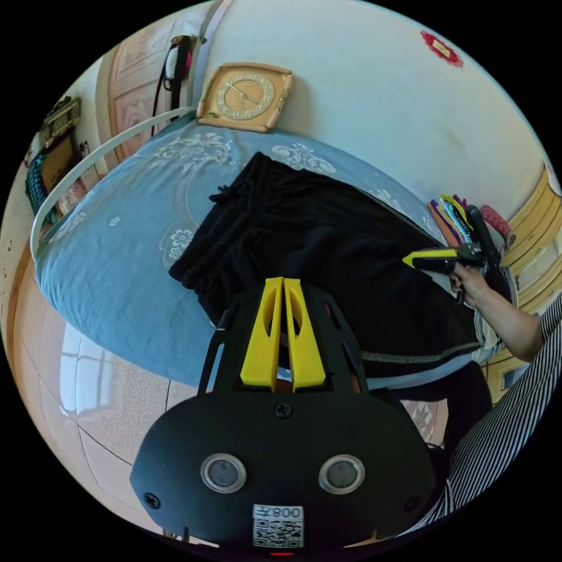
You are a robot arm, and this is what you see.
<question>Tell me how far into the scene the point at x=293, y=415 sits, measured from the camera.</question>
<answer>4.6 centimeters.</answer>
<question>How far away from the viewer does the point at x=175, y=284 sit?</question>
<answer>26.5 centimeters.</answer>
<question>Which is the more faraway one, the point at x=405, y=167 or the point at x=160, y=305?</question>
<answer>The point at x=405, y=167.</answer>
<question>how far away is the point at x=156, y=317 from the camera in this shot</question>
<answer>23.3 centimeters.</answer>
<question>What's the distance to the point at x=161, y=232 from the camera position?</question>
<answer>30.3 centimeters.</answer>
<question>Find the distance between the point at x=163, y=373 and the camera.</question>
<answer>21.6 centimeters.</answer>
